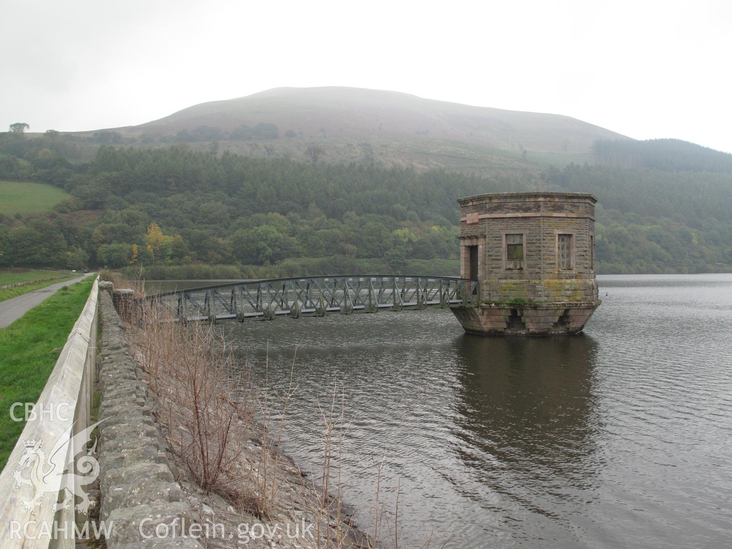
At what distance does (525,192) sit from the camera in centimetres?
2403

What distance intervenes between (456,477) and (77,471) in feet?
21.4

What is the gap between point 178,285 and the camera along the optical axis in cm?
6012

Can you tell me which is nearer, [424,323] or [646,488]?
[646,488]

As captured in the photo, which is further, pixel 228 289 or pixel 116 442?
pixel 228 289

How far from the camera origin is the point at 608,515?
26.2 feet

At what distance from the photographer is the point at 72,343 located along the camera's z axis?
5.66m

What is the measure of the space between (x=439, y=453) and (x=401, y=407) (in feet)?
10.7

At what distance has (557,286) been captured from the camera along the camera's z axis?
2461 cm

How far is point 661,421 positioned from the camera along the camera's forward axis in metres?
12.4

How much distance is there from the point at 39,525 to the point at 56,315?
1515 centimetres

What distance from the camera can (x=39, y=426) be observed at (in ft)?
10.4

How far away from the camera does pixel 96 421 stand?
6.58 m

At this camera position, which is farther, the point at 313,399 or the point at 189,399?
the point at 313,399

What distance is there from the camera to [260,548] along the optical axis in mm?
5305

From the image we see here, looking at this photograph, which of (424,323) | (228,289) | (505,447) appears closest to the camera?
(505,447)

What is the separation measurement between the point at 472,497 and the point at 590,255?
2026 cm

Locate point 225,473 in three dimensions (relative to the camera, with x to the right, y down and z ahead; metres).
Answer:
(-1.82, 2.58, 6.70)

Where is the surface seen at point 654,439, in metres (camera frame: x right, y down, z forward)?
(6.21, 3.55, 11.13)

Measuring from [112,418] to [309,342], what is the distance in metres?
19.3

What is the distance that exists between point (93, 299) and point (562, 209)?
66.0 feet

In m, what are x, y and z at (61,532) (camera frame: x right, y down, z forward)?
(-1.94, 1.64, 3.29)

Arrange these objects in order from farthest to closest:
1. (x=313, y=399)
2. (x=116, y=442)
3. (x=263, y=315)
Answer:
(x=263, y=315) > (x=313, y=399) > (x=116, y=442)
